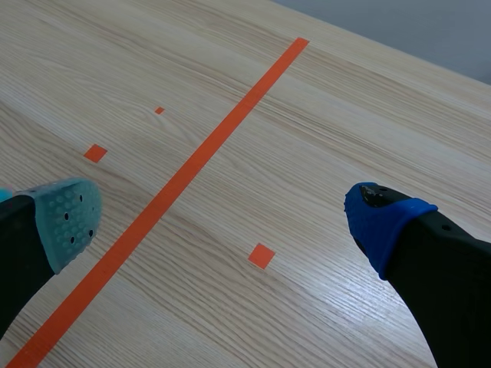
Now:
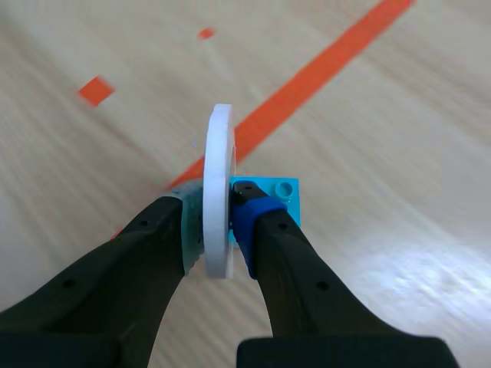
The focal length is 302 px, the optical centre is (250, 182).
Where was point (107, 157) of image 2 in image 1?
[111, 190]
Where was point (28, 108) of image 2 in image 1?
[51, 170]
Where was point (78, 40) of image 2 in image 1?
[76, 124]
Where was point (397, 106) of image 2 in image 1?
[277, 135]
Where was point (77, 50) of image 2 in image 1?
[77, 131]
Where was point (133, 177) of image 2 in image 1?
[129, 198]
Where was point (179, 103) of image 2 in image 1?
[150, 152]
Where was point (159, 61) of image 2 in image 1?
[132, 130]
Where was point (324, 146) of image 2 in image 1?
[239, 163]
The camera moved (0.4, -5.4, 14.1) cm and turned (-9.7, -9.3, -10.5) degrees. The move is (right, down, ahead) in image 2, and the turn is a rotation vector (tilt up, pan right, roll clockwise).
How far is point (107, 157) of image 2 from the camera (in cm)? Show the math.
Match in image 1: (111, 190)
Lens distortion: small
Without the rotation = (111, 190) rotated by (9.7, 9.3, 10.5) degrees = (170, 120)
Parallax in x = 170 - 107 = 63 px
Pixels from centre = 170 - 250 = -80 px
Depth = (focal length * move right - pixels from centre * move ahead) / parallax = (302 * 0.4 - (-80) * 14.1) / 63 = (120.8 - (-1128)) / 63 = 1248.8 / 63 = 19.8 cm
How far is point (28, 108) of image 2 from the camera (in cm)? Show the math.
Match in image 1: (51, 170)
Lens distortion: small
Without the rotation = (51, 170) rotated by (9.7, 9.3, 10.5) degrees = (120, 91)
Parallax in x = 120 - 28 = 92 px
Pixels from centre = 120 - 250 = -130 px
Depth = (focal length * move right - pixels from centre * move ahead) / parallax = (302 * 0.4 - (-130) * 14.1) / 92 = (120.8 - (-1833)) / 92 = 1953.8 / 92 = 21.2 cm
